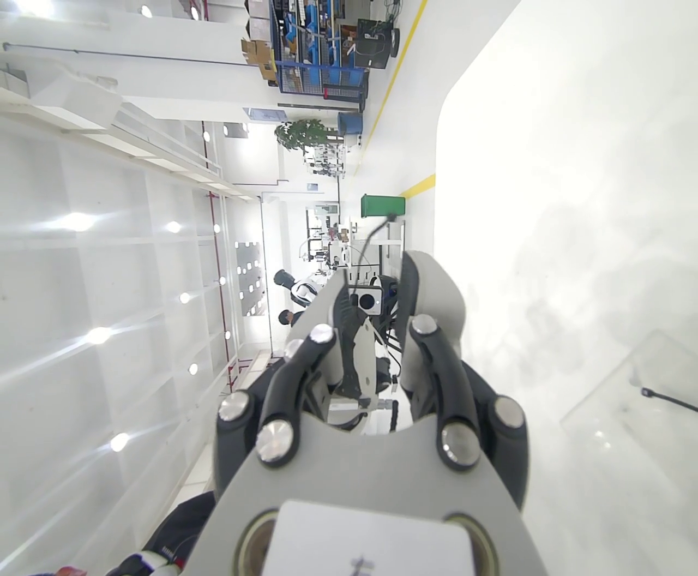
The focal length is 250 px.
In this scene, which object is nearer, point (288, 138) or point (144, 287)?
point (144, 287)

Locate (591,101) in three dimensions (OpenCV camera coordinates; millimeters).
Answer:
(157, -119, 172)

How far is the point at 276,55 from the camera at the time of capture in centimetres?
352.5

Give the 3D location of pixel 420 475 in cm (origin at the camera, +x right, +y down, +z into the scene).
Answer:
(1.1, 4.6, 5.4)

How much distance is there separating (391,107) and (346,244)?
178.6cm

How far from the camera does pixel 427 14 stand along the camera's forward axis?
1986 mm

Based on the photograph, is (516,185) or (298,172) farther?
(298,172)

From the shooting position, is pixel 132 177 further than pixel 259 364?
No

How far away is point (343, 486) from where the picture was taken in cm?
5.2

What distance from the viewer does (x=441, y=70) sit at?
1775 millimetres

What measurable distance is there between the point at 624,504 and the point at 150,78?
543.0cm

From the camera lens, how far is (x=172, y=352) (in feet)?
14.64

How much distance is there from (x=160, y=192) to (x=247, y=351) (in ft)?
13.33

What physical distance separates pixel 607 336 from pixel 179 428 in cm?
635.0

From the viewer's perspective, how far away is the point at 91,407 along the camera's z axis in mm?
3181

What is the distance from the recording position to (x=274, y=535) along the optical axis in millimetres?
45

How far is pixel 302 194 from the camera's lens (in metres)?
6.39
